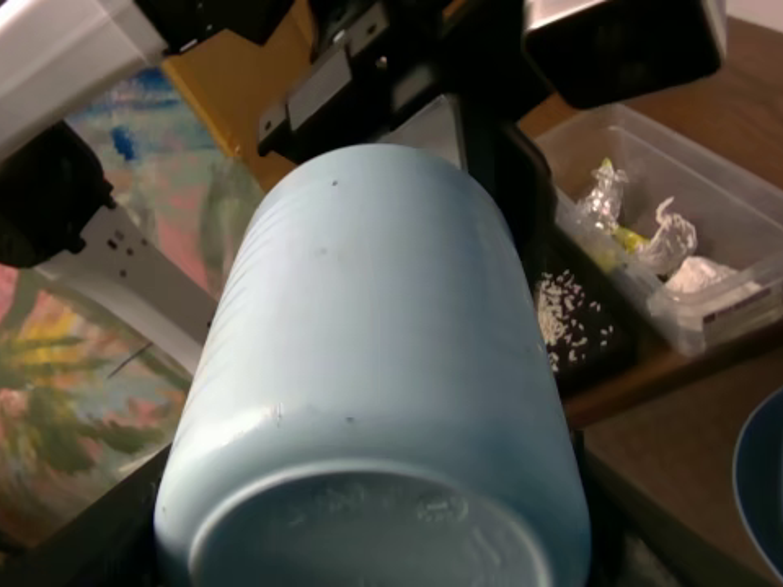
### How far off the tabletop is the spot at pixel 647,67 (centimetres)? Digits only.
38.2

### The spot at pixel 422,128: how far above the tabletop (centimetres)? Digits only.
39.9

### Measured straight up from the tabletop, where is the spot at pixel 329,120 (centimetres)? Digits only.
40.7

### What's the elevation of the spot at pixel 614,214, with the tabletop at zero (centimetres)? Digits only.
2.9

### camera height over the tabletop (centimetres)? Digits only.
46.5

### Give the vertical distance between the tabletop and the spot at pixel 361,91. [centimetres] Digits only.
41.0

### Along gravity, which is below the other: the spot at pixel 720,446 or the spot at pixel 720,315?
spot at pixel 720,446

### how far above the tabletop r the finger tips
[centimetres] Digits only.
38.6

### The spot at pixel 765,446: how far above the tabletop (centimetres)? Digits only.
2.1

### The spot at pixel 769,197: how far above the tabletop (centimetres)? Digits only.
9.3

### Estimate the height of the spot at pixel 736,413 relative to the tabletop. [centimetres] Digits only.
0.0

